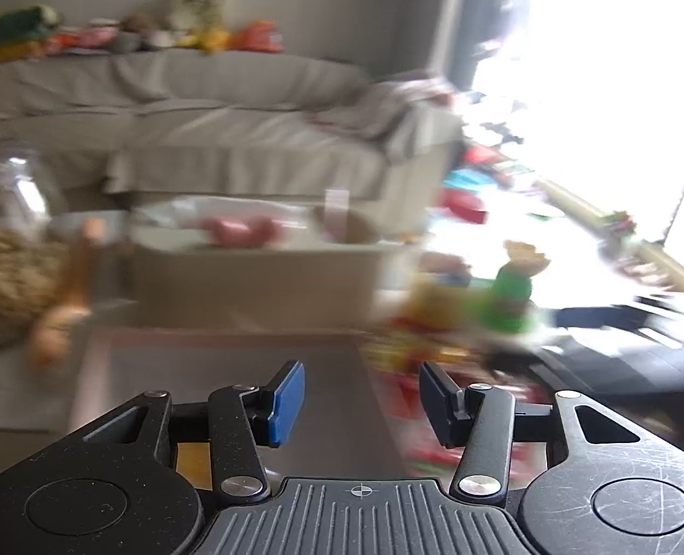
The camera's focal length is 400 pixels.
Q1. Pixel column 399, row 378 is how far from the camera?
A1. That's 13.5 in.

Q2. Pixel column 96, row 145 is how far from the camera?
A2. Around 44.9 in.

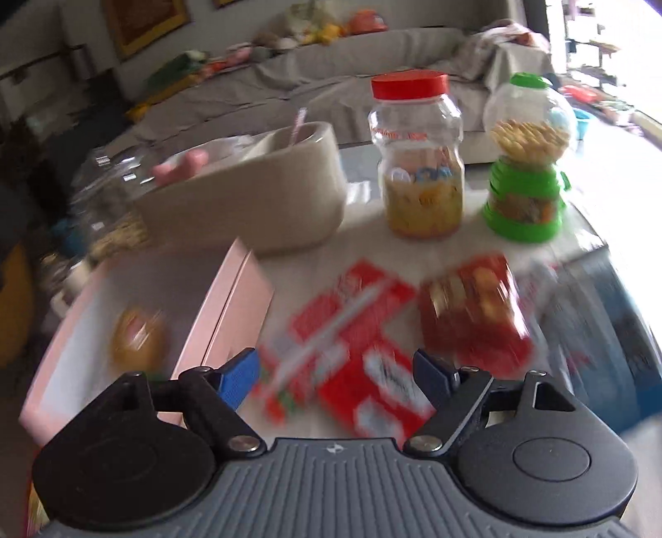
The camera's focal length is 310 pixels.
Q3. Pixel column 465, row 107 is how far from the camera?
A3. That's 42.7 in.

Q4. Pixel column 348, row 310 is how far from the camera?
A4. Around 8.9 in.

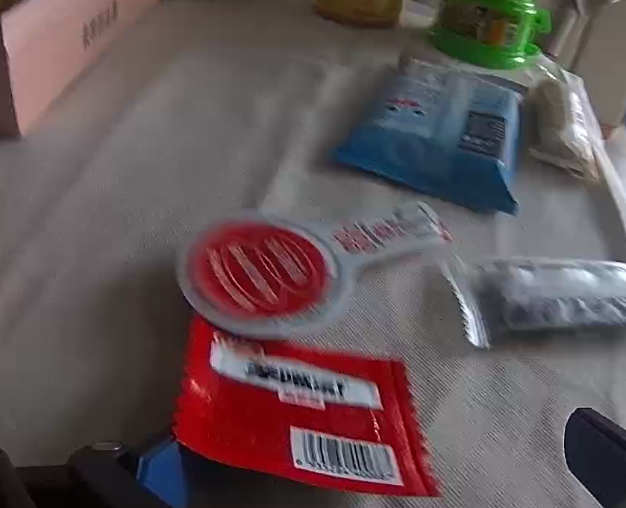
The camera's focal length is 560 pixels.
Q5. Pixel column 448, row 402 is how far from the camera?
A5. That's 6.9 in.

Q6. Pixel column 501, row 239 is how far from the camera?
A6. Around 9.6 in.

